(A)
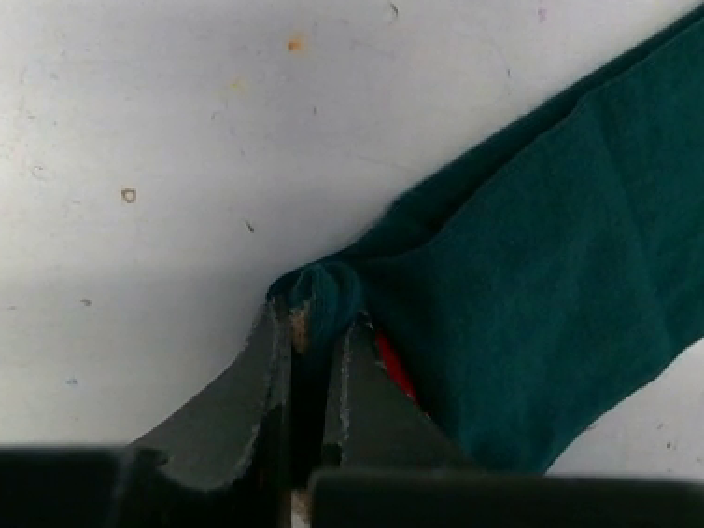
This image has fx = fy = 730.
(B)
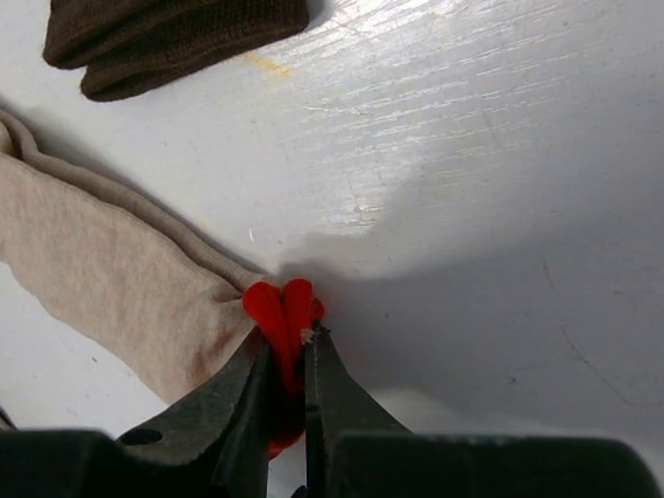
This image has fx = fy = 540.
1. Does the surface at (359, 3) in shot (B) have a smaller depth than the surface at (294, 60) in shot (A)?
Yes.
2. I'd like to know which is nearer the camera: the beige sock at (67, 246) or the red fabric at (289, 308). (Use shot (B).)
red fabric
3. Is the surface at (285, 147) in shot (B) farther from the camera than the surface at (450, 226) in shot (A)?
No.
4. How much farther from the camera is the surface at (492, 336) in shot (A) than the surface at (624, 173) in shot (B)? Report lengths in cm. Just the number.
8.1
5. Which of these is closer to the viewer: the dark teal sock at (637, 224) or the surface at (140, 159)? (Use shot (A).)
surface at (140, 159)
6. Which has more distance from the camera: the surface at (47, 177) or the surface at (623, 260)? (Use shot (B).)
surface at (47, 177)
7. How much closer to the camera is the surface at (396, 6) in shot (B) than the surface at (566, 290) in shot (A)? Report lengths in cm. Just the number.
8.0
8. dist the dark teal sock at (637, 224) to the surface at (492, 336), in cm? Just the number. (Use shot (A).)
4.8
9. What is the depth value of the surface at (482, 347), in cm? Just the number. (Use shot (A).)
17.5
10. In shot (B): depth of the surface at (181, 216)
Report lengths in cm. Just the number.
16.2
